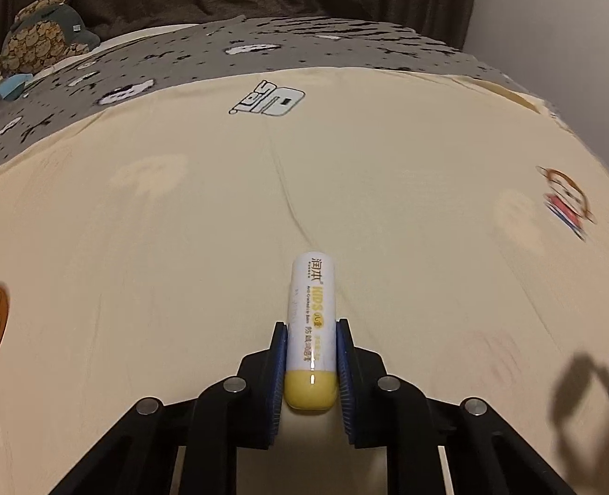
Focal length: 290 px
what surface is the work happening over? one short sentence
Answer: It's a cream sheet with cartoon prints, probably on a bed.
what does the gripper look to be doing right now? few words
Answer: gripping a small tube
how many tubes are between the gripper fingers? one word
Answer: One
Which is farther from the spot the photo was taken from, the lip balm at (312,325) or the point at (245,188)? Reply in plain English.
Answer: When the lip balm at (312,325) and the point at (245,188) are compared by camera distance, the farther is the point at (245,188).
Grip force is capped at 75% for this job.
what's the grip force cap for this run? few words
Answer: 75% max
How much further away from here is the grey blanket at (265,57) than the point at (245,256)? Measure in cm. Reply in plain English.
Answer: Depth-wise, the grey blanket at (265,57) exceeds the point at (245,256) by 22.0 cm.
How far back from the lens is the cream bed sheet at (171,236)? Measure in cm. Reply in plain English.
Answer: As far as I can tell, the cream bed sheet at (171,236) is 16.1 cm from the camera.
